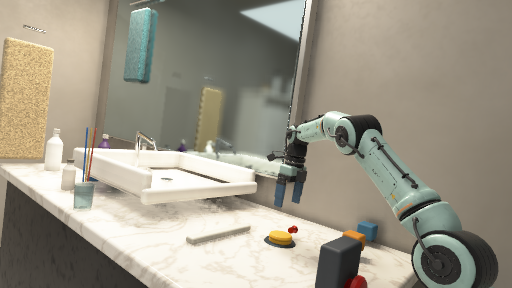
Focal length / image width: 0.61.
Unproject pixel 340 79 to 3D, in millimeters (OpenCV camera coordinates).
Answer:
(351, -268, 1320)

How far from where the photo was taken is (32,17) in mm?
2277

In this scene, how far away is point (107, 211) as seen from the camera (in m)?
1.13

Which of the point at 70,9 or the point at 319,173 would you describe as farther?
the point at 70,9

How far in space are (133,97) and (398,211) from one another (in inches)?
80.30

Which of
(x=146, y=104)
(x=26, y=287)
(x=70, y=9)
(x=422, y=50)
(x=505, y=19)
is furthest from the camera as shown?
(x=70, y=9)

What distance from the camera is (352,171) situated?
1267 millimetres

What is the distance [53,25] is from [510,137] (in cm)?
283.3

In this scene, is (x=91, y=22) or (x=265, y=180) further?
(x=91, y=22)

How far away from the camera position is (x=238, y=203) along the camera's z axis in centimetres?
151.9

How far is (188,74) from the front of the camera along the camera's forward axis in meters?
1.86

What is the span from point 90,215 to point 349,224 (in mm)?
952

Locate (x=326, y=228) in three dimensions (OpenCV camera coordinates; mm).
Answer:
(289, 346, 1301)

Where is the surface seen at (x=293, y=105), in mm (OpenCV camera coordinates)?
(165, -169, 1396)

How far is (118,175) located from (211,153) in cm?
60.2

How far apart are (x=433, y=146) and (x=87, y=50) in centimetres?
260.2

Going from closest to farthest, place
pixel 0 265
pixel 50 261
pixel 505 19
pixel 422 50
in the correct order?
pixel 505 19, pixel 422 50, pixel 50 261, pixel 0 265

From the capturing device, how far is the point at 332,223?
1309 millimetres

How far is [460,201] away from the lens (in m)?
1.03

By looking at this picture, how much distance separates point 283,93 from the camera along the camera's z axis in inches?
56.21

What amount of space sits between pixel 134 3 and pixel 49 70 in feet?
2.71

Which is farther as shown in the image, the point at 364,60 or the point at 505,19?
the point at 364,60

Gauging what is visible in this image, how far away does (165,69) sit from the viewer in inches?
79.11
